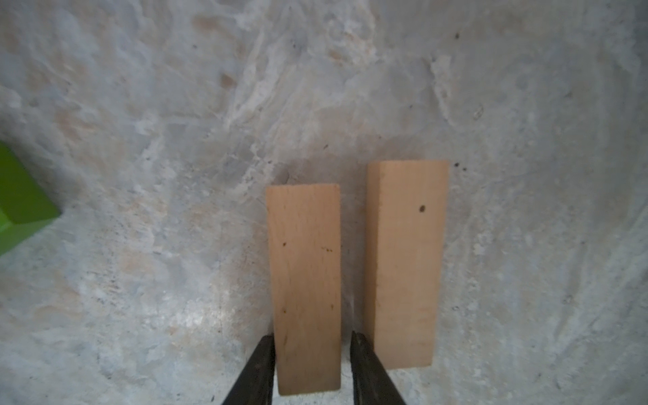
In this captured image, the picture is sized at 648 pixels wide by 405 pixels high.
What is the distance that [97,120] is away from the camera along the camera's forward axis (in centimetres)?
7.9

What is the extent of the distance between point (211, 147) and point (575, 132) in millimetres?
147

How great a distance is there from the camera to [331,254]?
0.078 metres

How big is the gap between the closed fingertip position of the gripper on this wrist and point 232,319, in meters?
0.035

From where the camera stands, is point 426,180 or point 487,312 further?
point 487,312

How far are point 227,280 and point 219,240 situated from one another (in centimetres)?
1.6

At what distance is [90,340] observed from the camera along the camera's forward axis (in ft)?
0.302

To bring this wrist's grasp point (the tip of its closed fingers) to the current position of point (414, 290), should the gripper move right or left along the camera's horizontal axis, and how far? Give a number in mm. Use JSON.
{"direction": "right", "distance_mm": 39}

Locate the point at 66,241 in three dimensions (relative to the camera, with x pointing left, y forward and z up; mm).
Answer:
(92, 85, -8)

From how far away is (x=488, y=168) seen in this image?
0.094 m

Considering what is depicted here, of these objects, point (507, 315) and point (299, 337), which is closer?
point (299, 337)

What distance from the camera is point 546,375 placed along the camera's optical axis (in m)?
0.115

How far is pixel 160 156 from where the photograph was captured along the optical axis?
3.25 inches

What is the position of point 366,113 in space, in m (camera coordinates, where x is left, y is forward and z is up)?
(-0.020, 0.086, 0.037)

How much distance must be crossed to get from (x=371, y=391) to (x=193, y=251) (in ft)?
0.250

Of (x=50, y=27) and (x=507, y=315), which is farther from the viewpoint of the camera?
(x=507, y=315)

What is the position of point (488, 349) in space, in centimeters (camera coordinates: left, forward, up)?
(-8.5, 10.9, -5.9)

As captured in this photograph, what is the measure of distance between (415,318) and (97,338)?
12.8 cm

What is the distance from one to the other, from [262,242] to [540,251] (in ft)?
0.406

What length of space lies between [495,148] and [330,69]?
0.240ft

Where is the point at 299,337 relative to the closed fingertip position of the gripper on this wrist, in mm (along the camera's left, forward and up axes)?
(4, -11, 10)

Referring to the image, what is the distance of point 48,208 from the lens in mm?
80

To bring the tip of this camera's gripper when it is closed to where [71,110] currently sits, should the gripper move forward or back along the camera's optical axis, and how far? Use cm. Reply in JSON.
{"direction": "back", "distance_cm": 1.7}

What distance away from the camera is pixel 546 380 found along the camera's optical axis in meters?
0.116

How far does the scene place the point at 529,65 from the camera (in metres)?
0.088
